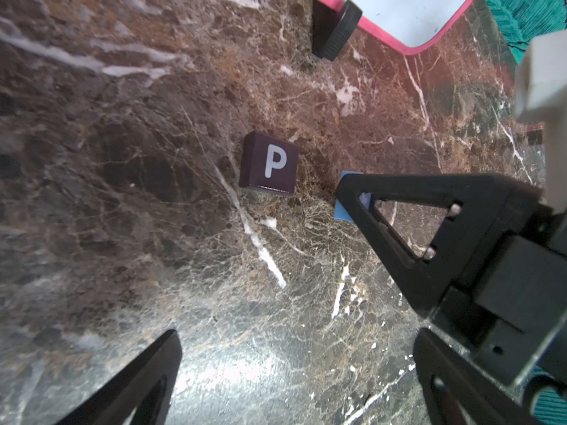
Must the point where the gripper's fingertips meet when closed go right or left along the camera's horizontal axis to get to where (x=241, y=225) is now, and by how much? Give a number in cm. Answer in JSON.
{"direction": "left", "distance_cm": 3.0}

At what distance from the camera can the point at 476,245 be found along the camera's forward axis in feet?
0.31

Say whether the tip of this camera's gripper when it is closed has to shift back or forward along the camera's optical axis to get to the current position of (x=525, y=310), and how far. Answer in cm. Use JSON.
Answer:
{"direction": "back", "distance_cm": 1.9}

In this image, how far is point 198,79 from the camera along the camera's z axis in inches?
4.99

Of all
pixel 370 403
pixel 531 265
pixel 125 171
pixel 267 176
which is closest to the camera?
pixel 531 265

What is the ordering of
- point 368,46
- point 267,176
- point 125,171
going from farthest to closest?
point 368,46 → point 267,176 → point 125,171

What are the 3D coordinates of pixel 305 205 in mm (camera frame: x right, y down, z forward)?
(16, -5, 167)

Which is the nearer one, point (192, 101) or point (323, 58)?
point (192, 101)

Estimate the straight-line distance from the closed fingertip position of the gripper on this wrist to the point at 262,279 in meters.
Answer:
0.06

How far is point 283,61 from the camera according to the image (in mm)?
152

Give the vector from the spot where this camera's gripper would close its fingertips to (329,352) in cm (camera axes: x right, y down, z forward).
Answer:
(3.1, 5.3, 8.9)

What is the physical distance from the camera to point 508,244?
0.08 m

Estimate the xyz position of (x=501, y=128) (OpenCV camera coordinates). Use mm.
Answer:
(361, -130, 371)

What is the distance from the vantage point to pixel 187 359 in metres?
0.13

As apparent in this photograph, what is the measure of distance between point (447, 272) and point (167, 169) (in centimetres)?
13.7

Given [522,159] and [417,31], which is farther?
[522,159]

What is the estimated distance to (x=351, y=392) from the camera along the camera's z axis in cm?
20.0

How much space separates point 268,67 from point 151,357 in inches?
5.86

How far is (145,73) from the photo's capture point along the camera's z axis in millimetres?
114

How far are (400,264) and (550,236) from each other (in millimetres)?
53

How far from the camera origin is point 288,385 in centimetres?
16.6

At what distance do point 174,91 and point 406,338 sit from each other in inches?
11.09

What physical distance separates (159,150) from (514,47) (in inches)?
23.65

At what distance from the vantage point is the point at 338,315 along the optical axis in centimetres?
18.9

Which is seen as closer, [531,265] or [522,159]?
[531,265]

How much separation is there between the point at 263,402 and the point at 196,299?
81 millimetres

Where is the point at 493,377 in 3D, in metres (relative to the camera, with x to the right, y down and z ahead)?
(0.075, 0.055, 0.082)
